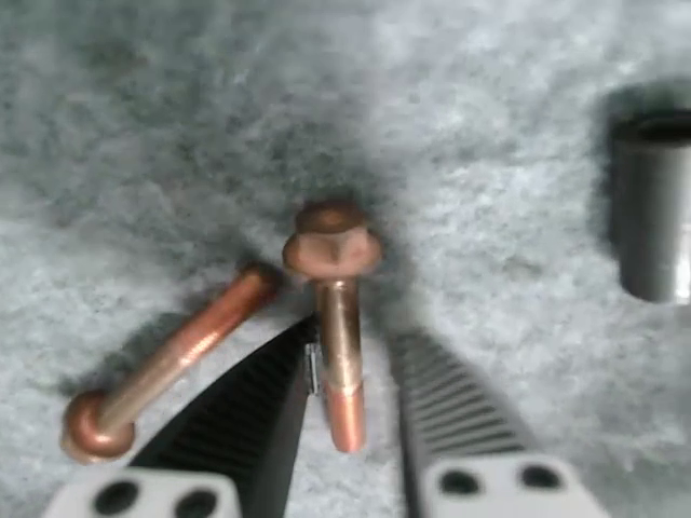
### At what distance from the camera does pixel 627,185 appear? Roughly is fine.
9 cm

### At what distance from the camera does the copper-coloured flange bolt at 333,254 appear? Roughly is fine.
9 cm

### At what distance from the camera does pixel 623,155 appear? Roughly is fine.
9 cm

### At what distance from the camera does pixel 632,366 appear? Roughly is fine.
12 cm

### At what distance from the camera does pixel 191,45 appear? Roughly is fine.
9 cm

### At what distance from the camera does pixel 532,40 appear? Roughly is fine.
8 cm

